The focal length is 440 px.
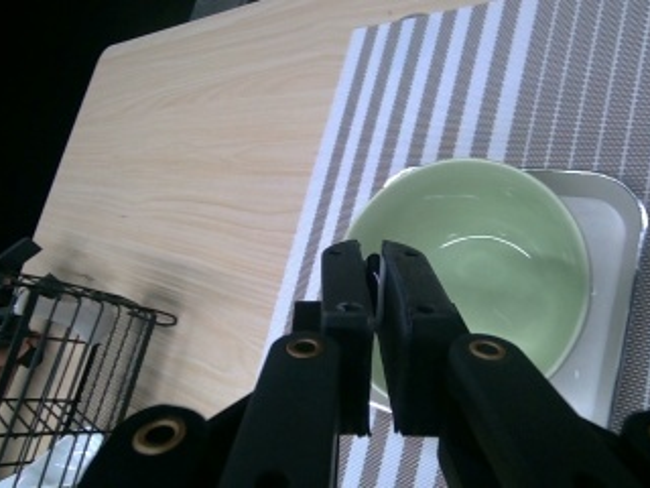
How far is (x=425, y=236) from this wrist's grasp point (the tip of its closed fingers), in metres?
0.152

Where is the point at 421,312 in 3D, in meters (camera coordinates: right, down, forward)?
(0.017, 0.012, 0.079)

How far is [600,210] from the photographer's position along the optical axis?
0.768 ft

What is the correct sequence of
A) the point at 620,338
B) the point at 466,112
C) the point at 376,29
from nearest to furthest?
the point at 620,338 < the point at 466,112 < the point at 376,29

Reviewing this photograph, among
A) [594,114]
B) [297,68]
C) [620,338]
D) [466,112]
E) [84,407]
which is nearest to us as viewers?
[620,338]

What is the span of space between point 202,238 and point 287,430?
0.389 metres

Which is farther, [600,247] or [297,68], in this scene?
[297,68]

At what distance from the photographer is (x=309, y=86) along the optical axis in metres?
0.397

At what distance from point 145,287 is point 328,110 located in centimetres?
25.9

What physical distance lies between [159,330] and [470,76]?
34.7 cm

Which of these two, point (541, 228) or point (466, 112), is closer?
point (541, 228)

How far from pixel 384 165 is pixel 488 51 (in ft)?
0.342

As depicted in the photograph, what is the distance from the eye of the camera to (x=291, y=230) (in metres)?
0.362

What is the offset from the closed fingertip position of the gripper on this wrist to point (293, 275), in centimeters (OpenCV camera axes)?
(-3.3, 1.8, 23.4)

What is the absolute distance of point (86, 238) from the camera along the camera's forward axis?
1.823 ft

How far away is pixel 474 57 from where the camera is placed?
30.9 centimetres

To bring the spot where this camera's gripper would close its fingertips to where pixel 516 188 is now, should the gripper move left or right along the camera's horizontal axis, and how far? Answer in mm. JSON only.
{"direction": "right", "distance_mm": 82}

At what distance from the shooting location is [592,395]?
216 millimetres

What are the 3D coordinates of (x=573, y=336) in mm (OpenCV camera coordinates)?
(96, 36, 169)

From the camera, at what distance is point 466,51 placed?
31.4cm

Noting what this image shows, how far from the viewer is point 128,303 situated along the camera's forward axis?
0.391 meters

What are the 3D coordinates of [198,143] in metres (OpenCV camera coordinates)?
(-0.135, -0.107, 0.471)

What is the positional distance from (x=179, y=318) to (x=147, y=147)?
23.4 cm

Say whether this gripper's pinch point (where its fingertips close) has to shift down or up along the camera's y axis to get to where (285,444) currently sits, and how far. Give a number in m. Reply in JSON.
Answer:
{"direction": "down", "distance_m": 0.017}

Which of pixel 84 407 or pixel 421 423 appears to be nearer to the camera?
pixel 421 423

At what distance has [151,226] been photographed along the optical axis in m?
0.480

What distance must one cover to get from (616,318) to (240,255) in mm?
278
